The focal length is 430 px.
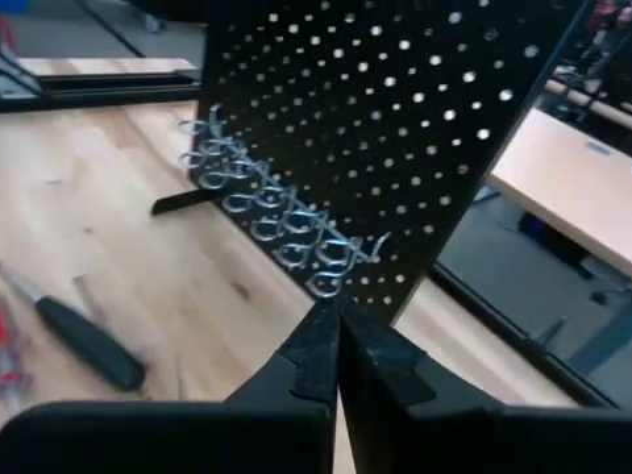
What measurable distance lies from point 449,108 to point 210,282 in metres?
0.277

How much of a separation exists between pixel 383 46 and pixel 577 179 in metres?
0.951

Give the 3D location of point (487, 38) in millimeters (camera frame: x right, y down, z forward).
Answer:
(102, -118, 256)

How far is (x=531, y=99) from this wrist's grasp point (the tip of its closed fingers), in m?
0.213

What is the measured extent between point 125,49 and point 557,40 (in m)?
3.137

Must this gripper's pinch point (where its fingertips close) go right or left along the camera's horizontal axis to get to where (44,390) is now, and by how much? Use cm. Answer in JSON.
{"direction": "left", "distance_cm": 20.6}

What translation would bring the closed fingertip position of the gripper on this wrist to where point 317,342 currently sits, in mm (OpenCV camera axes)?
(-5, 0, -32)

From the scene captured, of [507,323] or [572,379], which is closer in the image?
[572,379]

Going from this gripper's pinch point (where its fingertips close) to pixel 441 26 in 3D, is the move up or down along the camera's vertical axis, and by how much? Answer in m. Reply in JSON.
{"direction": "up", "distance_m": 0.152}

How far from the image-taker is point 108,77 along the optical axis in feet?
2.204

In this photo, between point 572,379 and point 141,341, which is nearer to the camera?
point 141,341

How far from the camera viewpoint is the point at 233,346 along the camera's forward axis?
379mm

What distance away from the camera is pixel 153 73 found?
725 millimetres

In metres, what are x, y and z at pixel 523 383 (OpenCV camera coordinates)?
(0.217, 0.154, 0.453)

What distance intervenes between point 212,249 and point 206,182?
0.074 m

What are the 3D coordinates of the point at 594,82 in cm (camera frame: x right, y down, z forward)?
(131.7, -73.4, 206.8)

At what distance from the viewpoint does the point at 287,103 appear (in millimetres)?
370

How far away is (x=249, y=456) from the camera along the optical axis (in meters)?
0.036

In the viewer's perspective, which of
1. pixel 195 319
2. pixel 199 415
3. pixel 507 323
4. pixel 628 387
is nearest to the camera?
pixel 199 415

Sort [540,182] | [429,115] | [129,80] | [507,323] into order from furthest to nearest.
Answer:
[540,182] → [129,80] → [507,323] → [429,115]

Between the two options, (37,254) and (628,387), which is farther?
(628,387)

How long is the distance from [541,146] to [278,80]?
3.428 ft

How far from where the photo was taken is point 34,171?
0.477 meters

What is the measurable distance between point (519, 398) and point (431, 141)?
0.297 m

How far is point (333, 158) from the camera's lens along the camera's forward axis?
356mm

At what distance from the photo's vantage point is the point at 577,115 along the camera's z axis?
2.077 meters

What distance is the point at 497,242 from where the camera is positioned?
7.650ft
